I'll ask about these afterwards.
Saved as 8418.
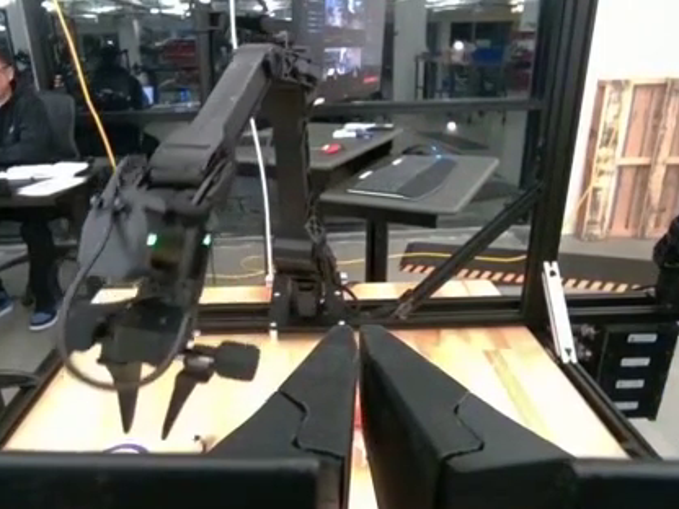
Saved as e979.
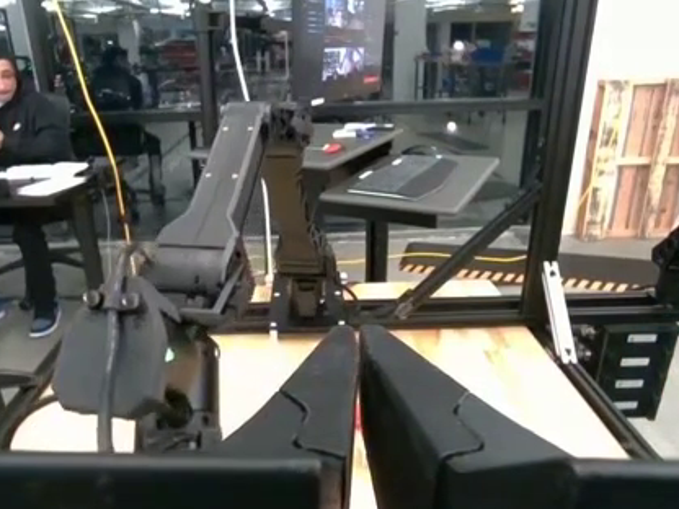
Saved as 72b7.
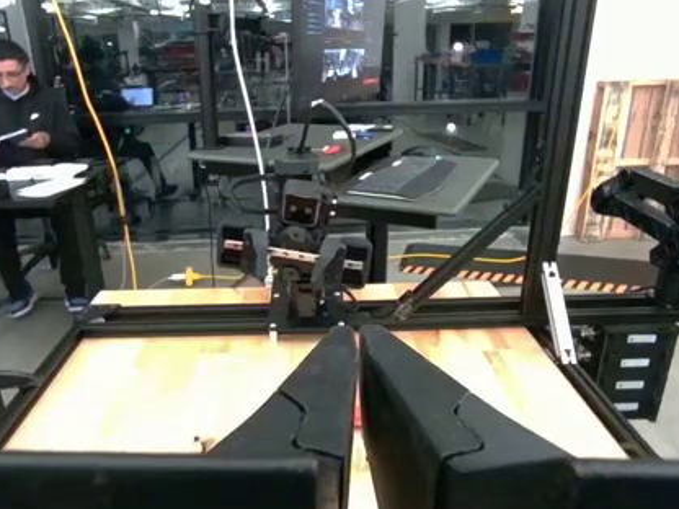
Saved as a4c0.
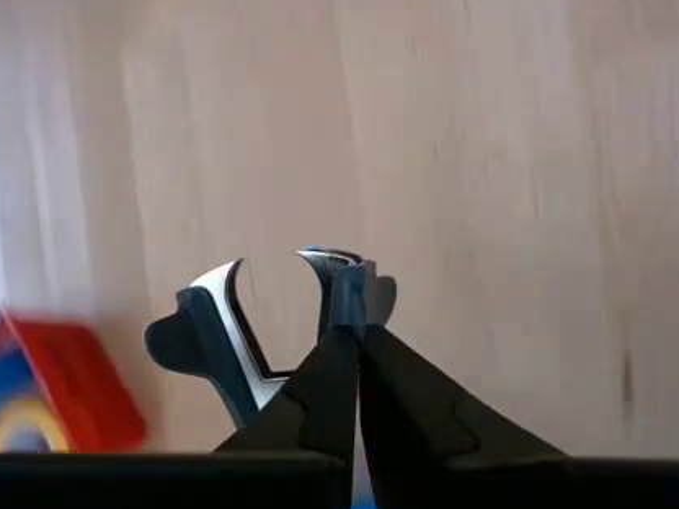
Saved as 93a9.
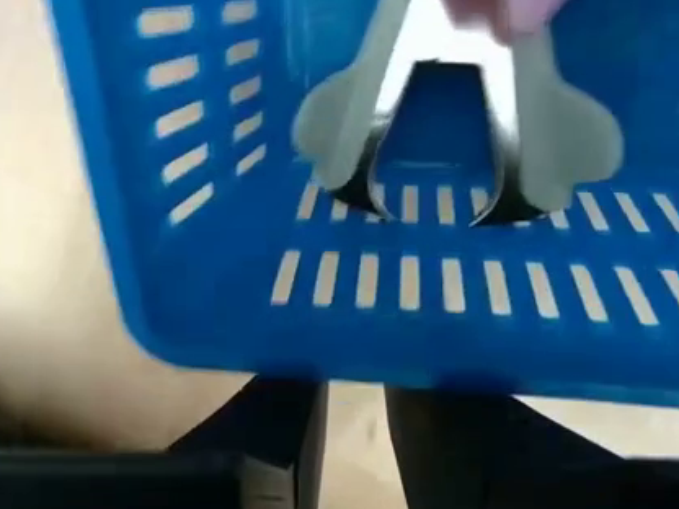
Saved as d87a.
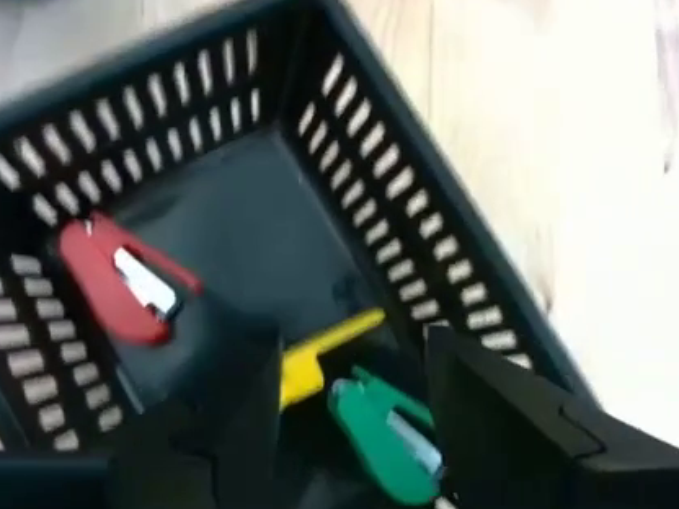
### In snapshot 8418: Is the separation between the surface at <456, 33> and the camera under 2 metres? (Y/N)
N

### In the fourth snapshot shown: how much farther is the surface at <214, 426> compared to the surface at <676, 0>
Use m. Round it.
0.1 metres

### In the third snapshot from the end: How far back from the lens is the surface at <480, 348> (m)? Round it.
0.2 metres

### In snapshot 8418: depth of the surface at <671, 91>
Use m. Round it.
3.4 metres

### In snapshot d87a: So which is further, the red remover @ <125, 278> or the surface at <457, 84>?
the surface at <457, 84>

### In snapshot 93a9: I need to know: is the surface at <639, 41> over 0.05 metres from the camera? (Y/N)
Y

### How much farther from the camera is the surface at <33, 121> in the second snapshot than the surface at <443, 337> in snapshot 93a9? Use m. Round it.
2.2 metres

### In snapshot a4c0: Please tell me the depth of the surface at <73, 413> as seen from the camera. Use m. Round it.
0.3 metres

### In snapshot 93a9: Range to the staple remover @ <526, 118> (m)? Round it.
0.1 metres

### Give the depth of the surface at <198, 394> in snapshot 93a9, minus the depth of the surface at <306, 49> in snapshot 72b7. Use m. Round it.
-1.2 metres

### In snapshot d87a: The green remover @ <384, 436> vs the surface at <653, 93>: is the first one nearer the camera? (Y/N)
Y

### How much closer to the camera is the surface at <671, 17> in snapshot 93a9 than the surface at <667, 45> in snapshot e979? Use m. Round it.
3.3 metres

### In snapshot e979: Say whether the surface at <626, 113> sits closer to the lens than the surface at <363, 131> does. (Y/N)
N

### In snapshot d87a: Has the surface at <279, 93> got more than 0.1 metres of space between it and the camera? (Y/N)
Y

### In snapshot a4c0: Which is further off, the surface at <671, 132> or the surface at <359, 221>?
the surface at <359, 221>

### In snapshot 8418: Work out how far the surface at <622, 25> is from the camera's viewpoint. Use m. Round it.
3.3 metres

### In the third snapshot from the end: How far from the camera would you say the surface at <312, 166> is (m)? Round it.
0.3 metres

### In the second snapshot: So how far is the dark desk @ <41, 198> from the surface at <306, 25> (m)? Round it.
1.2 metres

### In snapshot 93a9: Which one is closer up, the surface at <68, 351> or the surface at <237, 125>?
the surface at <237, 125>

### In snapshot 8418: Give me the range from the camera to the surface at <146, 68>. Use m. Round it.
3.4 metres

